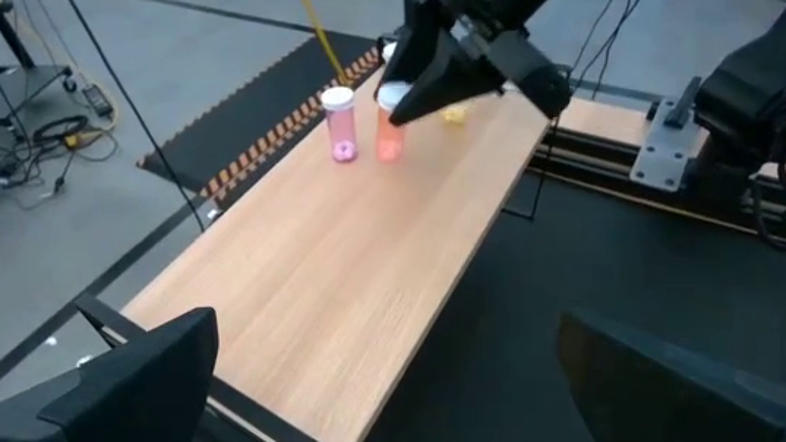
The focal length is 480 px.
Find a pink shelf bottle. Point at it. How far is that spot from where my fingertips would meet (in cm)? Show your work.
Where the fingertips would meet: at (382, 333), depth ≈ 11.0 cm
Pink shelf bottle: at (340, 94), depth ≈ 38.8 cm
Ahead = object depth - fingertip depth = 38.8 - 11.0 = 27.8 cm
Right of the fingertips ≈ -0.9 cm
Down from the fingertips ≈ -14.7 cm
Total distance = sqrt(ahead^2 + right^2 + down^2) = sqrt(27.8^2 + (-0.9)^2 + (-14.7)^2) = 31.5 cm
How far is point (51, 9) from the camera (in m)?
3.561
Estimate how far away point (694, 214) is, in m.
0.524
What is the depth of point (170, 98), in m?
2.615
